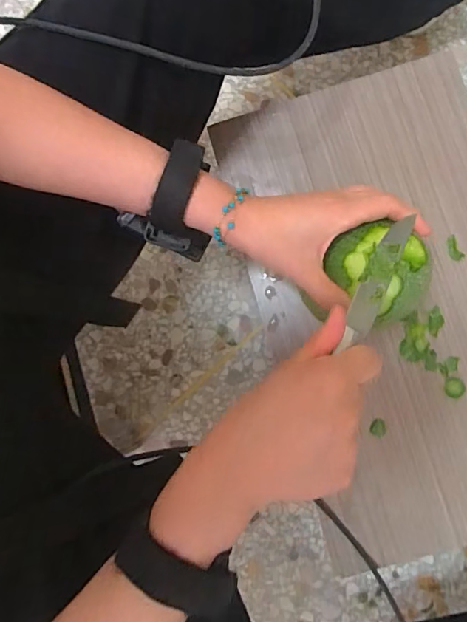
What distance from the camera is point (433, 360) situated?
0.441 m

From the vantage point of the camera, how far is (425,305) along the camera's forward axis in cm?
44.3

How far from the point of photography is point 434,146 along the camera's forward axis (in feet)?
1.496

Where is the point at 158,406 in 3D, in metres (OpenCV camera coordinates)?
(-0.084, 0.116, 0.633)

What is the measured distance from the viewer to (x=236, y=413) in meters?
0.278

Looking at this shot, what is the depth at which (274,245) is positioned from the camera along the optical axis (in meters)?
0.318

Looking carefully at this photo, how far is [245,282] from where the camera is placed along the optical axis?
0.616 metres

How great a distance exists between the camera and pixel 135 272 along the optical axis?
25.28 inches

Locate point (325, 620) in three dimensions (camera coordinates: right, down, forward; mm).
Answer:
(126, 369, 585)

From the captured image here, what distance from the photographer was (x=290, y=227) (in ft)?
1.031

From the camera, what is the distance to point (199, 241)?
1.252ft

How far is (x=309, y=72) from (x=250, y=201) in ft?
1.302

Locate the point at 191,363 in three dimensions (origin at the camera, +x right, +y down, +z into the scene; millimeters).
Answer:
(-41, 61, 629)
